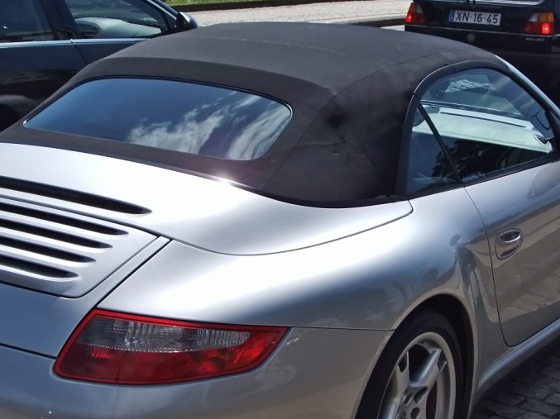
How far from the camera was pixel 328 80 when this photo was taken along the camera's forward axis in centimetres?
391

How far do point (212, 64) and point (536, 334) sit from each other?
5.35 ft

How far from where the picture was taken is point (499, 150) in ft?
14.7

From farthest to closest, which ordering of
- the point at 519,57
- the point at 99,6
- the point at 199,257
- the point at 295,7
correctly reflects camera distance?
the point at 295,7, the point at 519,57, the point at 99,6, the point at 199,257

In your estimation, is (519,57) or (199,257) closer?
(199,257)

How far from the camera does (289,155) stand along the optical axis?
11.9 feet

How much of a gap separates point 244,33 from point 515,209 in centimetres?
121

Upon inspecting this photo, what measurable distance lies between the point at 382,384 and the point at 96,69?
172 centimetres

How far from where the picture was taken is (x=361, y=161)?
3.74 m

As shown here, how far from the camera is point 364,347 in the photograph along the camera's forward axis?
3276 millimetres

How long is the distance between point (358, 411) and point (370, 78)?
121 cm

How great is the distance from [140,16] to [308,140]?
13.6 ft

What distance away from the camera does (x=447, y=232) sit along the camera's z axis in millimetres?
3781

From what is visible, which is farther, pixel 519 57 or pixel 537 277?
pixel 519 57

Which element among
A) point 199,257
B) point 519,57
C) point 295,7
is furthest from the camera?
point 295,7

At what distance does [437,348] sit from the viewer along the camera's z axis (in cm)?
371

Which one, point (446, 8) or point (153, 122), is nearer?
point (153, 122)

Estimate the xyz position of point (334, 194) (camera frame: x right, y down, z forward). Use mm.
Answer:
(165, -45, 3599)

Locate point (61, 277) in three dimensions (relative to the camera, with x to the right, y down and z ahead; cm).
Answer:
(-58, 18, 310)

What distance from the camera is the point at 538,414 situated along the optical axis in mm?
4638

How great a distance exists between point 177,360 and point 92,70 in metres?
1.75

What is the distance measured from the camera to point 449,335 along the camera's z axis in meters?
3.73

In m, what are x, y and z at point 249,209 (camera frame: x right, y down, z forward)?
(-0.09, 0.00, 3.40)
